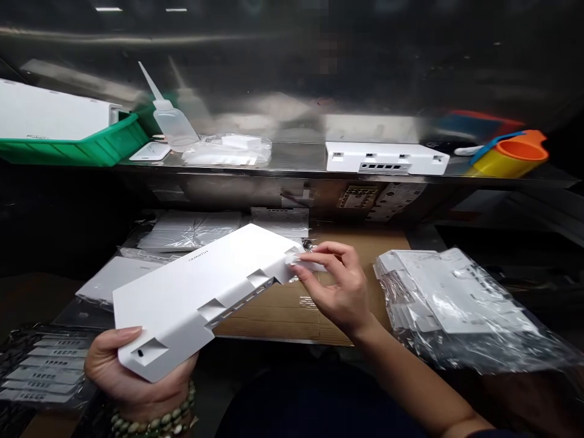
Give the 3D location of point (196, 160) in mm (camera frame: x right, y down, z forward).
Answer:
(-199, -163, 405)

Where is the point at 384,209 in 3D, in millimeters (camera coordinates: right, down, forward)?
(343, -45, 700)

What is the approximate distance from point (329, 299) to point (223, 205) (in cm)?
66.6

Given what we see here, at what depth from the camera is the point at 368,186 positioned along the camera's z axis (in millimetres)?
589

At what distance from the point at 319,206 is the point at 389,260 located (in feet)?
1.148

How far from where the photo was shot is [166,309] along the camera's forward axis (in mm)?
211

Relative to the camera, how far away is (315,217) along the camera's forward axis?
2.457 ft

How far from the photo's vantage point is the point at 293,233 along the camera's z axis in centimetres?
68.0

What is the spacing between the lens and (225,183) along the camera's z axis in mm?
851

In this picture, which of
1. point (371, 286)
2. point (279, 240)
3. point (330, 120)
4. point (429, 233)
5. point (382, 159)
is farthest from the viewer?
point (429, 233)

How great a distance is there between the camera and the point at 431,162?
1.168 feet

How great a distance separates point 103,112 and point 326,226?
70.9cm

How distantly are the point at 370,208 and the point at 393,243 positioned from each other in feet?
0.640

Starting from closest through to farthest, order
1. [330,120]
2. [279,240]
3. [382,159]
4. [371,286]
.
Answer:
[279,240]
[382,159]
[330,120]
[371,286]

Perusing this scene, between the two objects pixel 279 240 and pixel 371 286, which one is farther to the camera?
pixel 371 286

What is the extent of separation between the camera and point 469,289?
413 mm

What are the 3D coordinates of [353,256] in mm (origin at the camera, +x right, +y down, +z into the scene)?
(75, 60, 231)

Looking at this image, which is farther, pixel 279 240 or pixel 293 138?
pixel 293 138

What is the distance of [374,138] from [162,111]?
454 mm

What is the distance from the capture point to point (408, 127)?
1.416 feet

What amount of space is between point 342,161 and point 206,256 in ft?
1.088

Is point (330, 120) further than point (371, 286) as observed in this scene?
No

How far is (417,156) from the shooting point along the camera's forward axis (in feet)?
1.175
